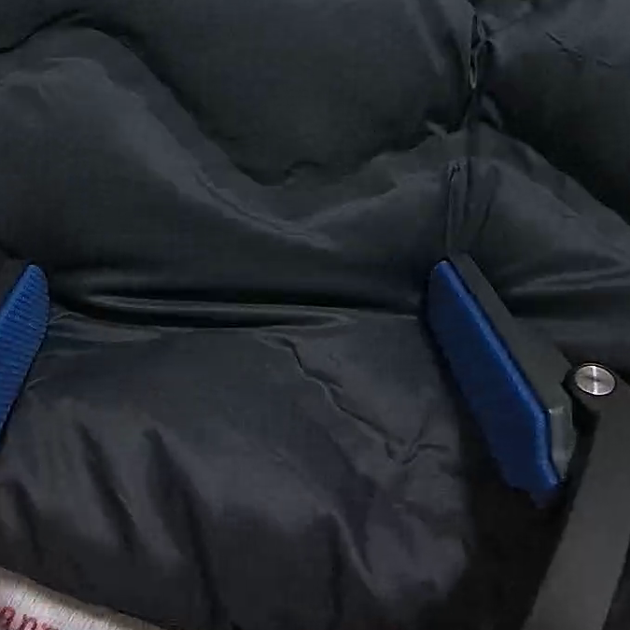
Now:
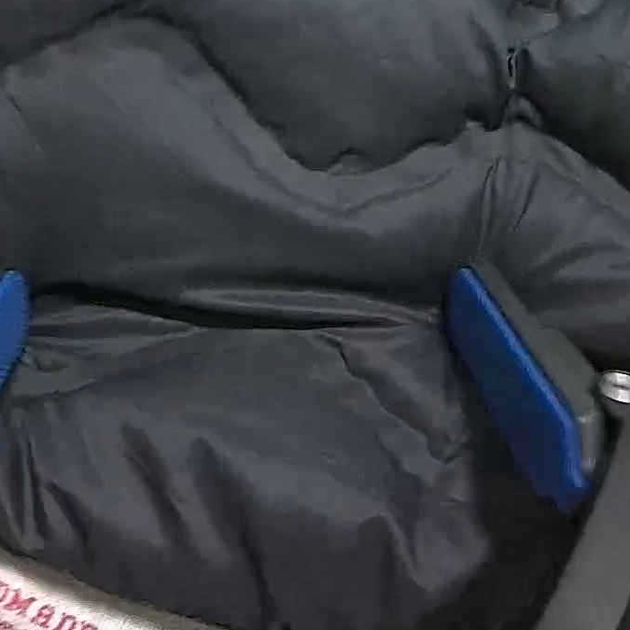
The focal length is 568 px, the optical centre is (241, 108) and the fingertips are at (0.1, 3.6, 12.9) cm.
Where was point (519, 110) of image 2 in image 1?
[482, 110]
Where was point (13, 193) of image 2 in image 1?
out of view
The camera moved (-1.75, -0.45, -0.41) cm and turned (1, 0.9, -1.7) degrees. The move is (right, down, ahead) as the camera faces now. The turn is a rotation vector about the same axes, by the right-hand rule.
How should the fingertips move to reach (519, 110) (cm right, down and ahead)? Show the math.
In image 1: (482, 110)
Lens distortion: too large to triangulate
Depth ~ 12.8 cm
Right of the camera ~ 6.8 cm
Down from the camera ~ 0.0 cm
Offset = (right, down, depth) - fingertips = (6.8, 0.0, 12.8) - (0.1, 3.6, 12.9) = (6.7, -3.6, -0.1) cm
If I closed now, would that point be between the fingertips? no
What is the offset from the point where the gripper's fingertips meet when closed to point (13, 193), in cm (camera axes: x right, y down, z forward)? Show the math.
In image 1: out of view, so can't triangulate
Depth ~ 11.1 cm
Right of the camera ~ -4.8 cm
Down from the camera ~ 1.8 cm
Offset = (right, down, depth) - fingertips = (-4.8, 1.8, 11.1) - (0.1, 3.6, 12.9) = (-4.9, -1.8, -1.8) cm
If I closed now, would that point be between the fingertips? no
